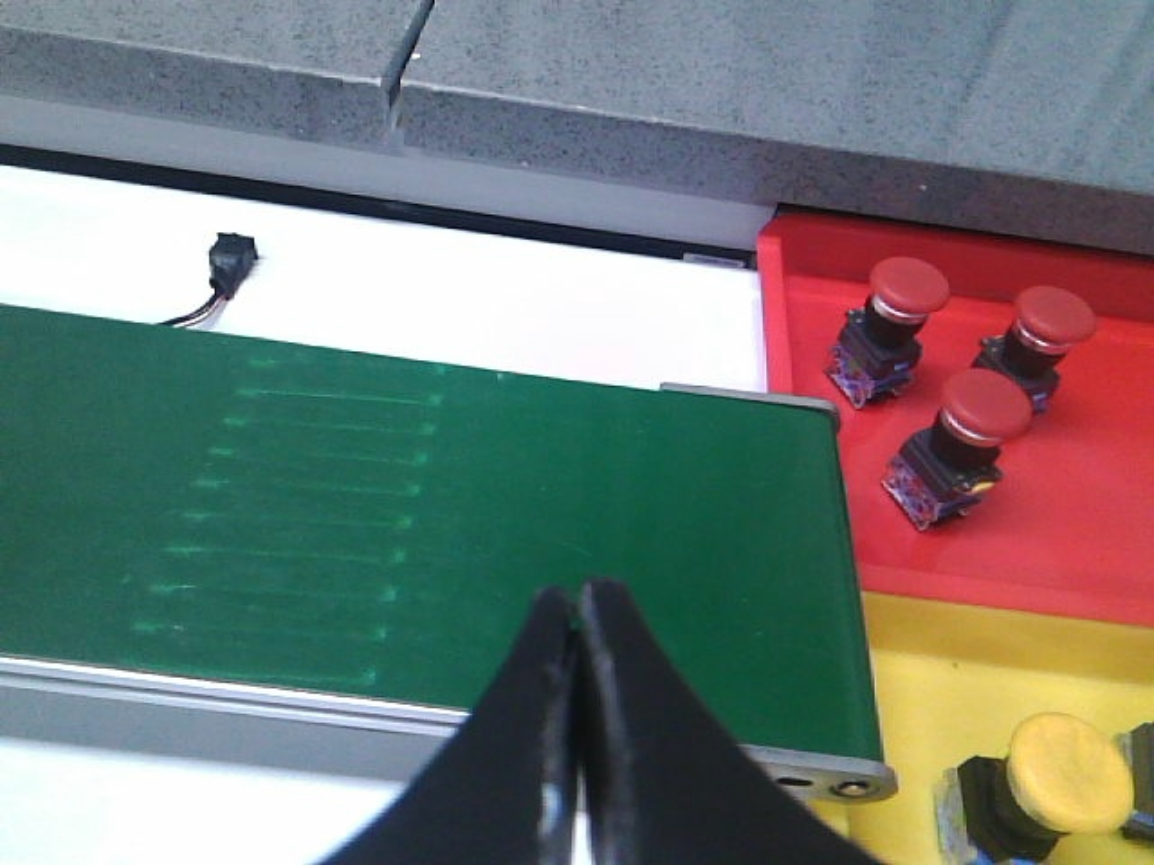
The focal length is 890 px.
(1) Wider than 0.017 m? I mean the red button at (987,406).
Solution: yes
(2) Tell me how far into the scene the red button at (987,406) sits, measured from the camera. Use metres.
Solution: 0.378 m
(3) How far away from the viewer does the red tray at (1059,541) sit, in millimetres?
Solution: 429 mm
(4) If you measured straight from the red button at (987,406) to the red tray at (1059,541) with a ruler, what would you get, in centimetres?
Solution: 10.0 cm
